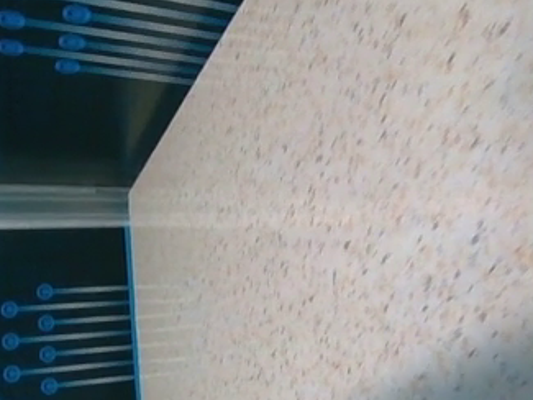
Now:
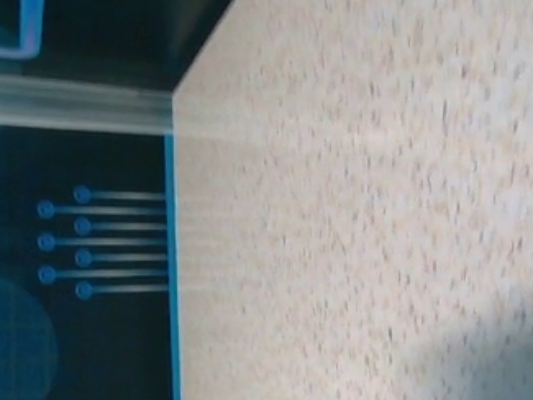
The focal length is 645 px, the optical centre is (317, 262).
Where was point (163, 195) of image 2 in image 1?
[125, 286]
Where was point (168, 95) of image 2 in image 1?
[124, 190]
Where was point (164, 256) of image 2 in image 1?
[128, 345]
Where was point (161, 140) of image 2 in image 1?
[121, 232]
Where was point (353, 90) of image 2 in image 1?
[266, 236]
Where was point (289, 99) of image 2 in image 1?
[218, 227]
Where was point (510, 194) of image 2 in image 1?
[386, 369]
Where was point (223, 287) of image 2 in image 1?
[176, 392]
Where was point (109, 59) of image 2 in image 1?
[63, 165]
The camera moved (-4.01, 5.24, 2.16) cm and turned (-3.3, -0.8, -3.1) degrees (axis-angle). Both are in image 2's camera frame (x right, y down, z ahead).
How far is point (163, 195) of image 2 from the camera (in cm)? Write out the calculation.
Match in image 1: (125, 286)
Lens distortion: small
Without the rotation = (125, 286) rotated by (3.3, 0.8, 3.1) degrees = (135, 239)
Disparity in y = 239 − 195 = 44 px
Pixels from centre = 239 − 262 = -23 px
Depth = (focal length × move down − pixels from centre × move ahead) / disparity = (645 × 5.24 − (-23) × 2.16) / 44 = (3379.8 − (-49.68)) / 44 = 3429.48 / 44 = 77.9 cm
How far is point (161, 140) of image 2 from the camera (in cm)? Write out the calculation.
Match in image 1: (121, 232)
Lens distortion: small
Without the rotation = (121, 232) rotated by (3.3, 0.8, 3.1) degrees = (133, 185)
Disparity in y = 185 − 140 = 45 px
Pixels from centre = 185 − 262 = -77 px
Depth = (focal length × move down − pixels from centre × move ahead) / disparity = (645 × 5.24 − (-77) × 2.16) / 45 = (3379.8 − (-166.32)) / 45 = 3546.12 / 45 = 78.8 cm
